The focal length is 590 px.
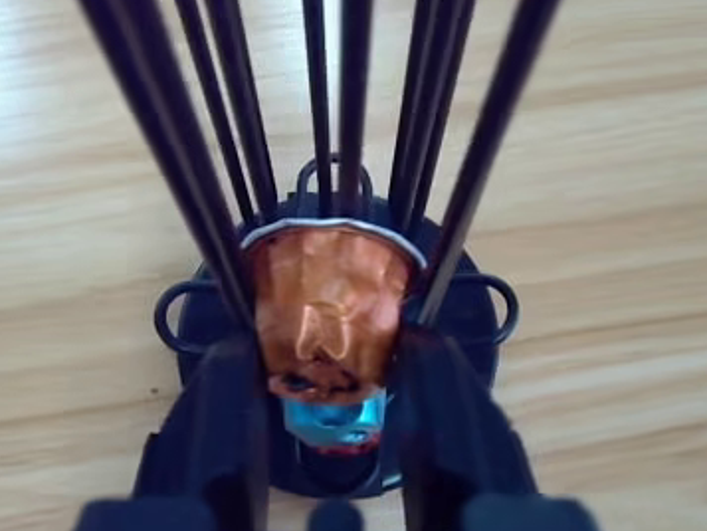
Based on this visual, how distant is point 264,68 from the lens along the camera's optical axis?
260mm

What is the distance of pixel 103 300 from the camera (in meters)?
0.212

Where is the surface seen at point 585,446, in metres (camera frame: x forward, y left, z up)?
(0.196, -0.079, -0.062)

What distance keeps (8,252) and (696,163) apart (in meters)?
0.268

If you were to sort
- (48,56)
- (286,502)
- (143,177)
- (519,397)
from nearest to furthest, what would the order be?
(286,502)
(519,397)
(143,177)
(48,56)

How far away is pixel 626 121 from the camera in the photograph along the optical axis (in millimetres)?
255

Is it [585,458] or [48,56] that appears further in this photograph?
[48,56]

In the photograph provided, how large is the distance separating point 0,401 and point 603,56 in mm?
273

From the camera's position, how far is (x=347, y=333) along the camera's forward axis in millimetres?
100

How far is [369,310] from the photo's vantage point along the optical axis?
10.3cm

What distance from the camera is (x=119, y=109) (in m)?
0.247

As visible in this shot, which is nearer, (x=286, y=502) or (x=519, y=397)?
(x=286, y=502)

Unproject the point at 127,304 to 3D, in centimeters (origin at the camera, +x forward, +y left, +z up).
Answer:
(21.2, 8.2, -1.4)

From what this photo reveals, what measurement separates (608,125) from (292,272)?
0.195m

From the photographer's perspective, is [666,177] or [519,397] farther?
[666,177]

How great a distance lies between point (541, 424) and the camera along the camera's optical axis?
19.9 cm

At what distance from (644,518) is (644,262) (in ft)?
0.308

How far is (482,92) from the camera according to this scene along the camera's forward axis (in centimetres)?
25.7

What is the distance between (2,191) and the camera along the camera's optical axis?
9.02 inches

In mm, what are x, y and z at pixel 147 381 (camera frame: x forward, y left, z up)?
(199, 72, -40)

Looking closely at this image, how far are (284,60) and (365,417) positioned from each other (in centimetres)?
18.7

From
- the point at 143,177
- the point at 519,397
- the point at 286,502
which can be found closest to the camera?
the point at 286,502

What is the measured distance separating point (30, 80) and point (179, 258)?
104 mm
